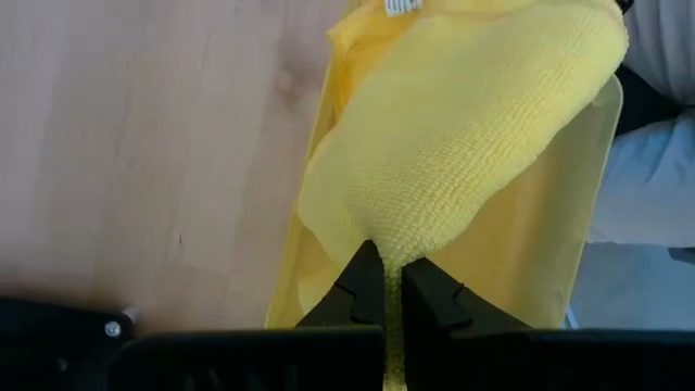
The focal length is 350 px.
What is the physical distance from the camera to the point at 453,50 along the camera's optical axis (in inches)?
4.64

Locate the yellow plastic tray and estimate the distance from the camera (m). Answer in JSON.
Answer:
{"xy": [543, 250], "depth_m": 0.241}

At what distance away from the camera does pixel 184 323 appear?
0.252 m

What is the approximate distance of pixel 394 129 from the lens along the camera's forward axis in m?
0.109

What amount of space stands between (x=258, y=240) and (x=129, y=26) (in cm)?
17.1

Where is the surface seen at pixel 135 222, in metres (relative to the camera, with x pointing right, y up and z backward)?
(-0.150, -0.016, -0.243)

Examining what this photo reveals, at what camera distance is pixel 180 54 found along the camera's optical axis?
242 millimetres

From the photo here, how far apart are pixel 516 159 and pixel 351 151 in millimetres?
51

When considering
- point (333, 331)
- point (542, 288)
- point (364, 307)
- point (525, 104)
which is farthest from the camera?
point (542, 288)

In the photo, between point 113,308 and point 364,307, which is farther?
point 113,308

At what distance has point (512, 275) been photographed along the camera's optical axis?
0.847 ft

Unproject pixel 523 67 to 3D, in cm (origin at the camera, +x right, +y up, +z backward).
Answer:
(5.2, 4.0, -10.6)

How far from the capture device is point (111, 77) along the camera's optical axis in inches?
9.30

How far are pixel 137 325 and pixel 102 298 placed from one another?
30 millimetres

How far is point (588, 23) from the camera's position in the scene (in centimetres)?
10.9

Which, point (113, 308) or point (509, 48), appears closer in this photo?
point (509, 48)

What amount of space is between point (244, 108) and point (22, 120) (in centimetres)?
14.3

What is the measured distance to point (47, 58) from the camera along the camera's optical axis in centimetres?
23.0
